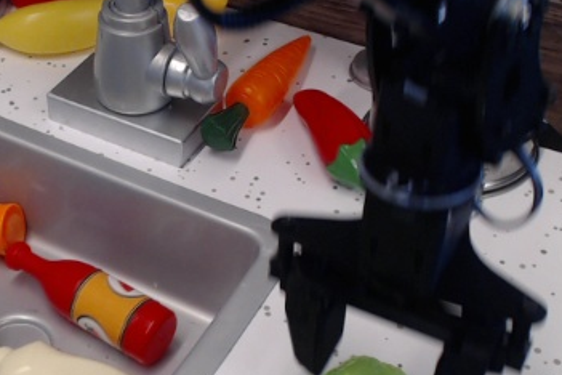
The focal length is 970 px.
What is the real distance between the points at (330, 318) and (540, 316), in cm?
8.7
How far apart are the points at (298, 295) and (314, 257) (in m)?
0.02
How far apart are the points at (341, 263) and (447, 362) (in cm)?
5.2
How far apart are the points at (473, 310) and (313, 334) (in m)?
0.07
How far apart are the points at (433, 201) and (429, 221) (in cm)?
1.4
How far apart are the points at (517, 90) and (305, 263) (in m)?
0.11
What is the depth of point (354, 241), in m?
0.36
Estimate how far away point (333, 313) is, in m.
0.40
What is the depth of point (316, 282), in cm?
37.0
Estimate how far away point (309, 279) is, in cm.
36.7
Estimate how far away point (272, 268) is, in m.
0.38
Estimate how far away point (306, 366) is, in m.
0.40
